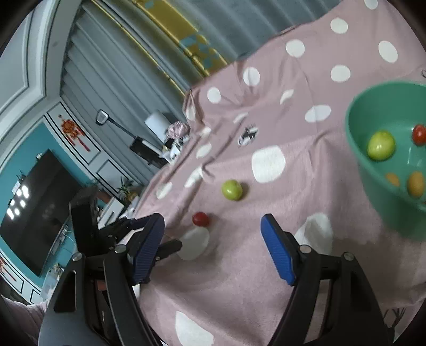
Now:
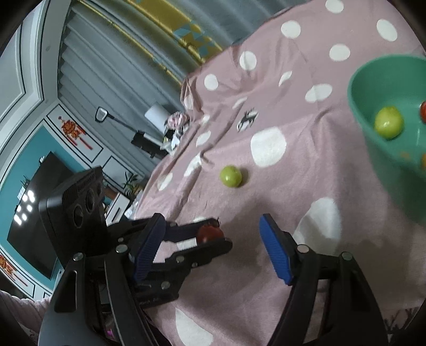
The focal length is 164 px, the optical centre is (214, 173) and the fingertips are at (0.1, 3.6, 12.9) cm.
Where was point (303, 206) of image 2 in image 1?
[299, 220]
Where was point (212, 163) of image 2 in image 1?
[213, 176]
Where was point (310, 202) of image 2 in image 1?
[305, 217]
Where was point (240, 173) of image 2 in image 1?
[241, 187]
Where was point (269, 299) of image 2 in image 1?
[267, 301]
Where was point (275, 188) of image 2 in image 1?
[273, 203]
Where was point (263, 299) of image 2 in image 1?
[261, 301]
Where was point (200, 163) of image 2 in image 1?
[201, 175]
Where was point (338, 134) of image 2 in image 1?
[333, 156]
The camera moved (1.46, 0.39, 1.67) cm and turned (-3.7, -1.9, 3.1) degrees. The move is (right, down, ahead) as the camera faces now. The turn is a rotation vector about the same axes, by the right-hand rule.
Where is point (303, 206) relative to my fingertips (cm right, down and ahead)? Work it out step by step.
Match in image 1: (299, 220)
Lens distortion: too large to triangulate
Depth by eye ≈ 15.2 cm
Right of the camera ≈ 9.5 cm
Down from the camera ≈ 3.5 cm
From the fingertips = (right, down, depth) − fingertips = (9.5, 3.5, 15.2) − (0.1, 3.6, 12.9) = (9.4, -0.1, 2.3) cm
Between the fingers? no
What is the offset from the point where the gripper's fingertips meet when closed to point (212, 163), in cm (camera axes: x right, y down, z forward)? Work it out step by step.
Match in image 1: (213, 176)
Lens distortion: small
With the camera's turn undone = (213, 176) rotated by (3.7, 1.9, -3.1) degrees = (218, 165)
Parallax in x = 218 − 212 = 6 px, too small to triangulate
Depth by eye ≈ 35.9 cm
Right of the camera = (x − centre x) × depth / focal length = (212 − 214) × 35.9 / 164 = -0.4 cm
Down from the camera = (y − centre y) × depth / focal length = (163 − 173) × 35.9 / 164 = -2.2 cm
From the fingertips = (right, down, depth) − fingertips = (-0.4, -2.2, 35.9) − (0.1, 3.6, 12.9) = (-0.5, -5.8, 23.0) cm
Between the fingers? no
